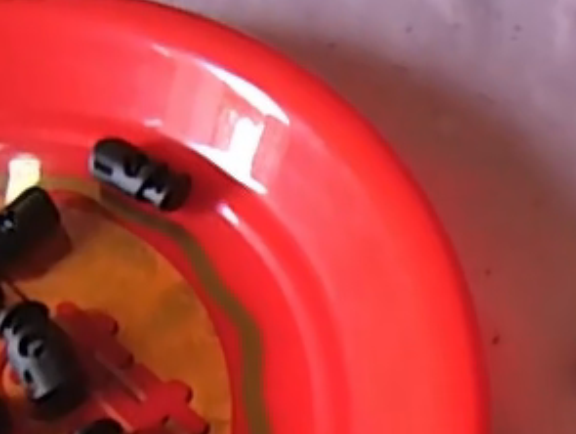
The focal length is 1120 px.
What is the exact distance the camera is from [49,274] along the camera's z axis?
0.299 m

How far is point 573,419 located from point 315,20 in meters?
0.154

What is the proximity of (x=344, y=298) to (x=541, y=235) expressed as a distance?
6.1 cm

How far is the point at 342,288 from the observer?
0.281m

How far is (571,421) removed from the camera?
26.9 cm

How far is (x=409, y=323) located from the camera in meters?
0.261

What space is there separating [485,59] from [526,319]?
0.095 meters

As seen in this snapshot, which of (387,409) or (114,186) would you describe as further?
(114,186)

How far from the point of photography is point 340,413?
0.880ft

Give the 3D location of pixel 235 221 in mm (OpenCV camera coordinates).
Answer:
(-14, 1, 305)

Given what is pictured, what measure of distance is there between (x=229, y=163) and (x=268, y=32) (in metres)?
0.061

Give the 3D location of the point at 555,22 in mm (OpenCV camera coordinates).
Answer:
(84, -61, 352)

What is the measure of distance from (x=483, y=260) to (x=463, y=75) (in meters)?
0.069

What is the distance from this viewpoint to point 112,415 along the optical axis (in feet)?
0.891

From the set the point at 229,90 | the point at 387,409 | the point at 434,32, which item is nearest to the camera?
the point at 387,409

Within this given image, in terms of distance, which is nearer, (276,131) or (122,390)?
(122,390)

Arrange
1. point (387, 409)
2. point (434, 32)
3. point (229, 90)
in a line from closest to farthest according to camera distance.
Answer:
point (387, 409)
point (229, 90)
point (434, 32)

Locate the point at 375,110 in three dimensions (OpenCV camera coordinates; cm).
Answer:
(2.6, -3.1, 33.3)

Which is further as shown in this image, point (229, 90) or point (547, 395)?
point (229, 90)

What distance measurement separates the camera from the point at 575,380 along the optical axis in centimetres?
27.5

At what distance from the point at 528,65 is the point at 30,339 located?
16.9cm

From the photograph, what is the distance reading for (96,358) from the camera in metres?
0.280

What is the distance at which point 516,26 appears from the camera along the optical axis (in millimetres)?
353
